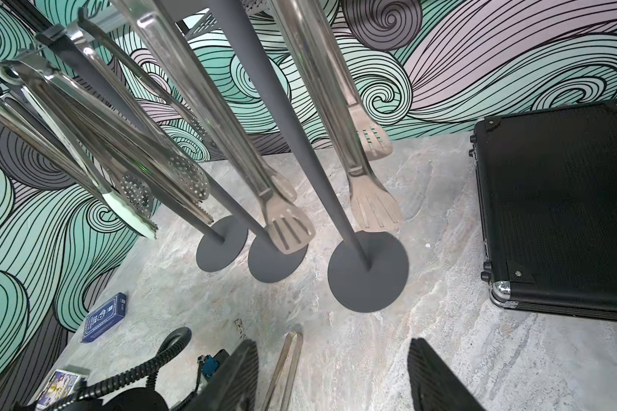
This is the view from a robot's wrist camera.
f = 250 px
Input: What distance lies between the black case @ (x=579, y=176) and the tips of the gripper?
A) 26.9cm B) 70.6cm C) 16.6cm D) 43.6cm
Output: D) 43.6cm
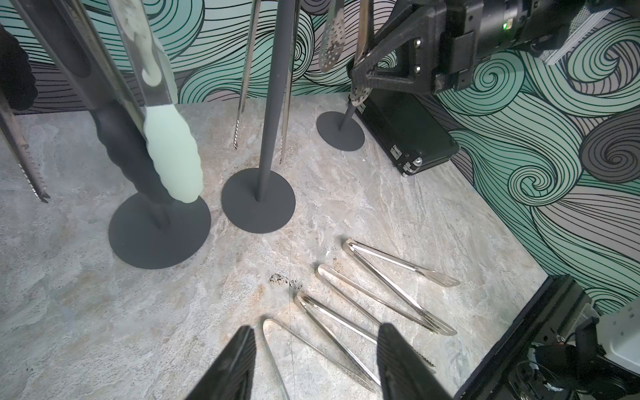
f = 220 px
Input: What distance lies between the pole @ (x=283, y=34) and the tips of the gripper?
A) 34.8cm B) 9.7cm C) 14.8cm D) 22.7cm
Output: D) 22.7cm
